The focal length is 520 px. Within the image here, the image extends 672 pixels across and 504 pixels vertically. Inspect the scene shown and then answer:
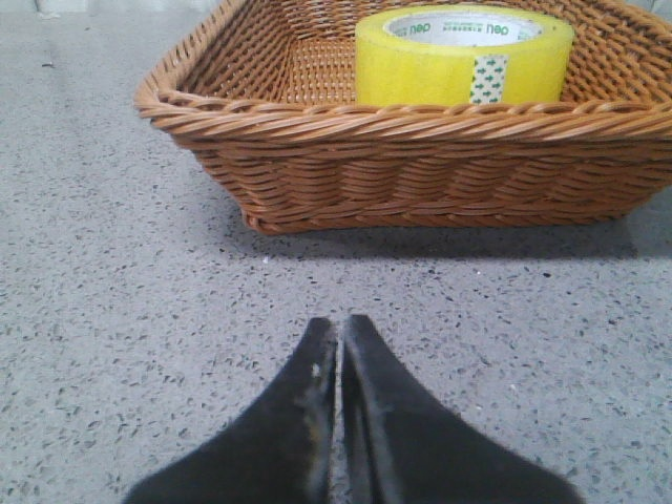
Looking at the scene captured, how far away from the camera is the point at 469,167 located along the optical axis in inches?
7.57

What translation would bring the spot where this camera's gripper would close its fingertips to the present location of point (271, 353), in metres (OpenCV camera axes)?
(-0.022, 0.009, 0.062)

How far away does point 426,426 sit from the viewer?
0.07 metres

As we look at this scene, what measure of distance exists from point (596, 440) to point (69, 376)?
0.538 ft

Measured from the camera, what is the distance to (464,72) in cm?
23.4

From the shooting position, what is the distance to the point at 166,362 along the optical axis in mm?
175

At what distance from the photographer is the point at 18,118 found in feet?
1.16

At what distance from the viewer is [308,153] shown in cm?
18.4

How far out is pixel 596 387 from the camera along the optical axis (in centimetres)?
16.4

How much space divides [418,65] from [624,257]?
12.2cm

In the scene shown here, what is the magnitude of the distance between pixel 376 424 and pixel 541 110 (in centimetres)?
14.1

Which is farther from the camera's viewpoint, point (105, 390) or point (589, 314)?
point (589, 314)

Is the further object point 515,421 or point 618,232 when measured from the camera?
point 618,232

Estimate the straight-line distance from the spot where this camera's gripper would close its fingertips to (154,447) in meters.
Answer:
0.07

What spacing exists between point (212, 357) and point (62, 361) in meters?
0.05

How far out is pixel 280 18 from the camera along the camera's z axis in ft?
1.44

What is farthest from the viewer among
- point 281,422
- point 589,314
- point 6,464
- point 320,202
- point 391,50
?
point 391,50

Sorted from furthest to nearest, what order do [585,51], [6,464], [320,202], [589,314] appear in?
[585,51] > [320,202] > [589,314] > [6,464]

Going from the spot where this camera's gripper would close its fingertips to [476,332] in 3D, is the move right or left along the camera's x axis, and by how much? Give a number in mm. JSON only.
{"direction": "right", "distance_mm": 50}

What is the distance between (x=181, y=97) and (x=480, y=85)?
0.13 meters

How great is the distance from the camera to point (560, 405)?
15.9cm

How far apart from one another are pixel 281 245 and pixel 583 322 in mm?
123

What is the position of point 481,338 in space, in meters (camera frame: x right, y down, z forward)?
(0.051, 0.038, 0.181)

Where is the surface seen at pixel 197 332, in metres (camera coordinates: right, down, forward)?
(-0.050, 0.036, 0.187)

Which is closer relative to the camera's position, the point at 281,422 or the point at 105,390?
the point at 281,422

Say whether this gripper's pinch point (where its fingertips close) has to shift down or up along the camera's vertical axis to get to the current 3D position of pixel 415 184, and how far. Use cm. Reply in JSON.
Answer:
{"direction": "up", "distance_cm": 5.1}

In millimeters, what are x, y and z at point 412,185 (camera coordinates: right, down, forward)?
(30, -18, 204)
